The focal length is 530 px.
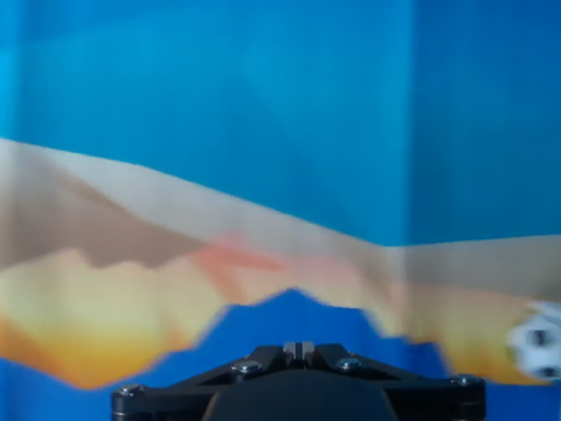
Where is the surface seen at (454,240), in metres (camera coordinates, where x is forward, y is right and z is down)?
(0.342, 0.114, 0.020)

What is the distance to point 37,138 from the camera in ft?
1.145

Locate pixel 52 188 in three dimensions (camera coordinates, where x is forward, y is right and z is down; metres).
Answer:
(0.349, -0.146, -0.014)

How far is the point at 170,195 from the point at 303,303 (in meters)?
0.111

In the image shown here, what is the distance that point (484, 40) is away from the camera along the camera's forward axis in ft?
1.124

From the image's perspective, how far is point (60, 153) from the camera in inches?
13.74

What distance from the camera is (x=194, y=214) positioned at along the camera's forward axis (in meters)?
0.347

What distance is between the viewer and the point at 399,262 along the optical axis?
34.3 centimetres

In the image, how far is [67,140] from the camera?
0.349 m

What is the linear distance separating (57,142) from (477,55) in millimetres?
279

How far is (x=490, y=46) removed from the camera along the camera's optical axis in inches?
13.49

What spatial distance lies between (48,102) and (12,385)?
0.183m

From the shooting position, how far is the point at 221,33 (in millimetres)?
346

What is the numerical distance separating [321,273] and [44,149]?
0.641 ft

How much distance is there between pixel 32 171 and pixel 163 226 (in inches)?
3.55

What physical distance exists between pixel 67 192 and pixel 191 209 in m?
0.080

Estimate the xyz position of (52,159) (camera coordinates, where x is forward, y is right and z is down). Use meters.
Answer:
(0.349, -0.146, -0.033)

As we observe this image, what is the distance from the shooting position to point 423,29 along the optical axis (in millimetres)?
343
